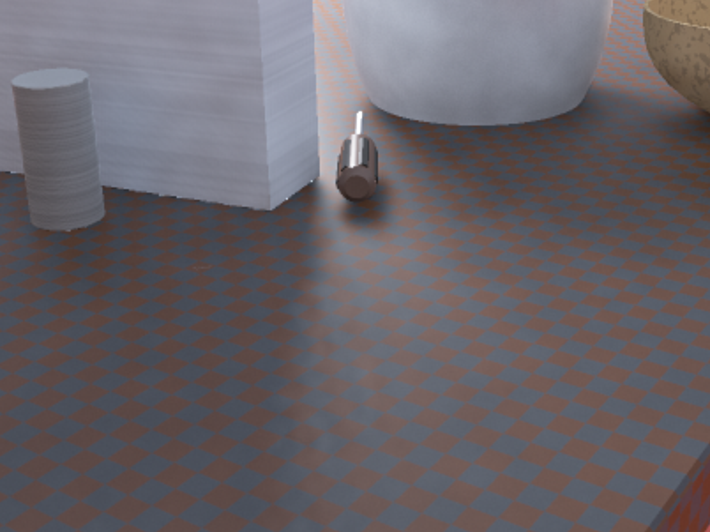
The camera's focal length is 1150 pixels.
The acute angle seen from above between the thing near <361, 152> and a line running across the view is 89°.
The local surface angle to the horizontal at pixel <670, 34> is 87°.
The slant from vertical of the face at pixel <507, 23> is 4°.
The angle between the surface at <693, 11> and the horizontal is 83°.
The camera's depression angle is 25°.
